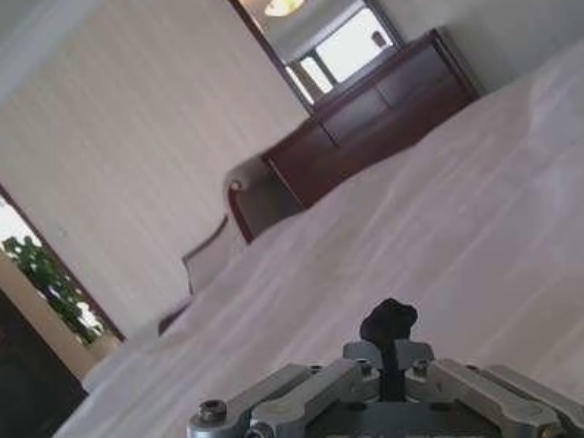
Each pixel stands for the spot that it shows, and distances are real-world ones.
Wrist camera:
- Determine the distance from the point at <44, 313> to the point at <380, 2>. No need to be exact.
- 3.8 m
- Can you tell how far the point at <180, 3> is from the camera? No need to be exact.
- 3.6 m
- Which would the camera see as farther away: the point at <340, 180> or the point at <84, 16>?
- the point at <84, 16>
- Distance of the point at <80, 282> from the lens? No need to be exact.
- 4.5 m
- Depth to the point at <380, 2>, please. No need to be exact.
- 3.2 m
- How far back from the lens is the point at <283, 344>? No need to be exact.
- 0.6 m
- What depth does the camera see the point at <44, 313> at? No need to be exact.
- 5.1 m
